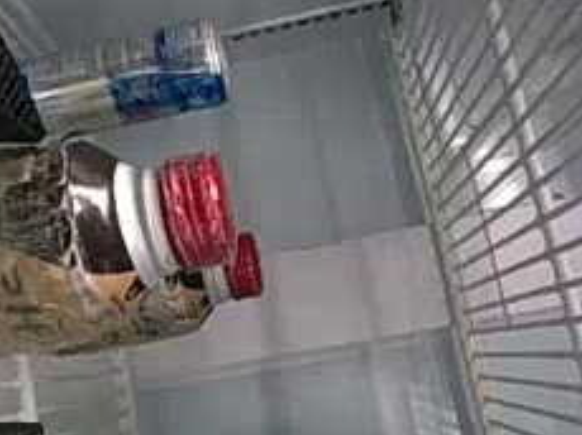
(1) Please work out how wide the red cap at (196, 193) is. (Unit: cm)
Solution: 2.0 centimeters.
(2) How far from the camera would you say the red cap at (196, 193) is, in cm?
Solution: 16.5 centimeters.
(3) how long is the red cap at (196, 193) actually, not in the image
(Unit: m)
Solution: 0.035 meters.
